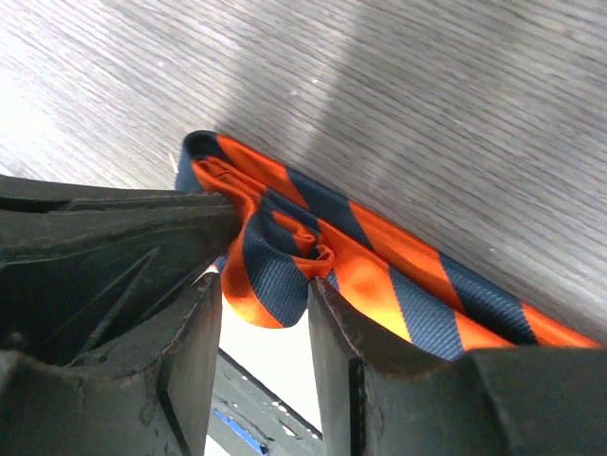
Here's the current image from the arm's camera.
- the spot at pixel [547, 281] distance from lens: 0.126 meters
- sensor-to-spot at pixel [353, 393] distance: 0.068 meters
- Distance (the spot at pixel [604, 192], the spot at pixel [547, 281]): 0.031 meters
- the spot at pixel [120, 164] z distance from camera: 0.213 meters
- straight-line distance the spot at pixel [120, 164] to the spot at pixel [597, 97]: 0.201 meters
- distance camera to the spot at pixel [597, 97]: 0.100 meters
- 3D distance between the spot at pixel [588, 94] and the spot at pixel [353, 393]: 0.088 meters
- camera depth of the spot at pixel [604, 192]: 0.108 meters
